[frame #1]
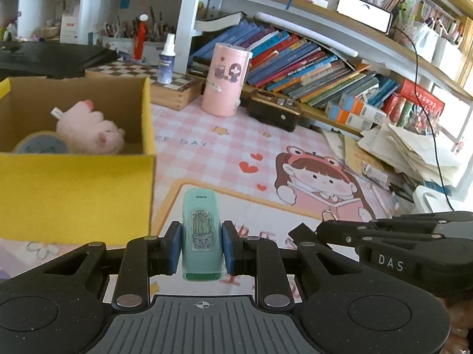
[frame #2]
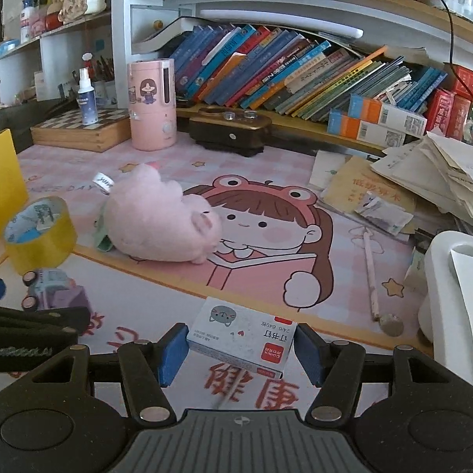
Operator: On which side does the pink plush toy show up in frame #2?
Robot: left
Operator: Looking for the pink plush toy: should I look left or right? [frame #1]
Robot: left
